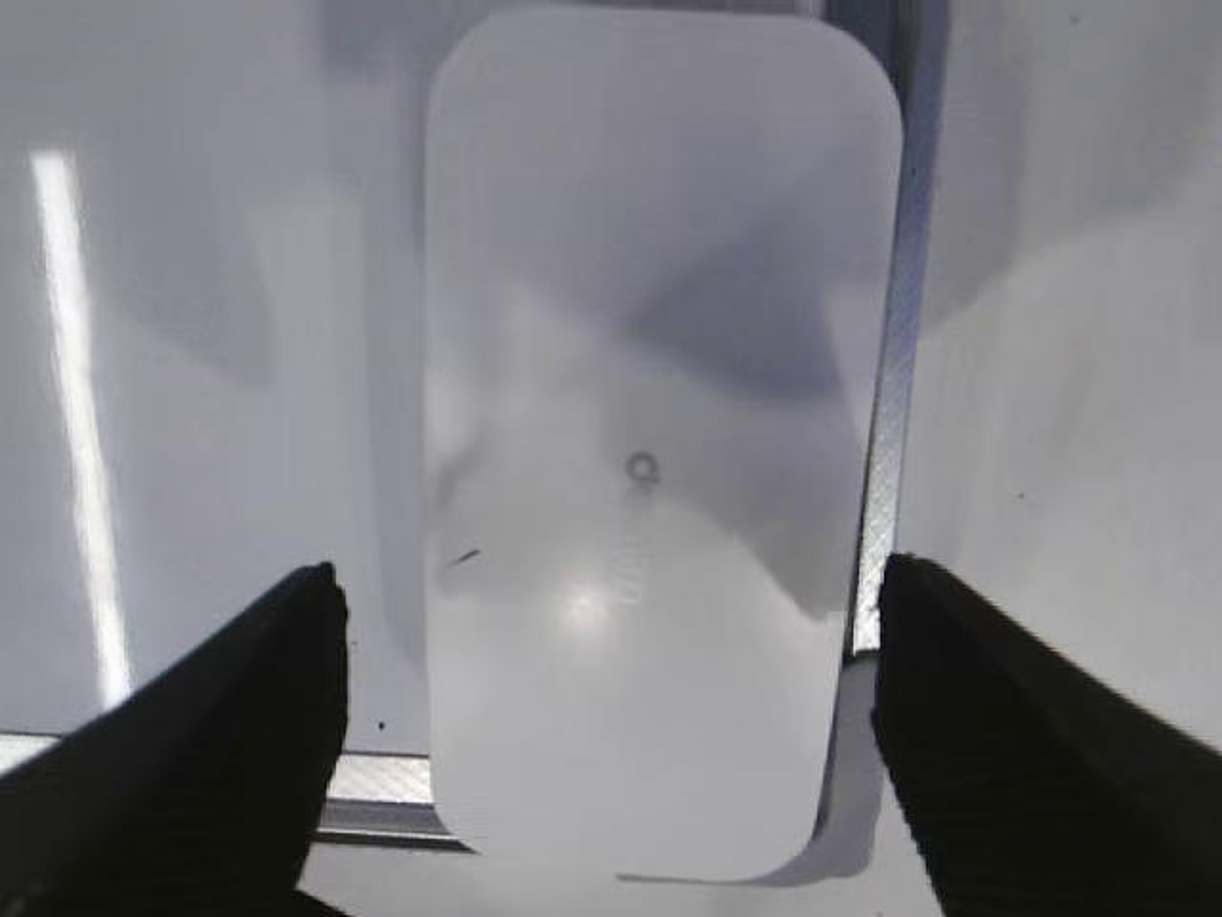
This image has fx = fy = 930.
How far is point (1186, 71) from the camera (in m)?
0.150
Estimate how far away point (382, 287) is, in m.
0.161
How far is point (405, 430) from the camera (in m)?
0.168
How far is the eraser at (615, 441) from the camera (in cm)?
13.1
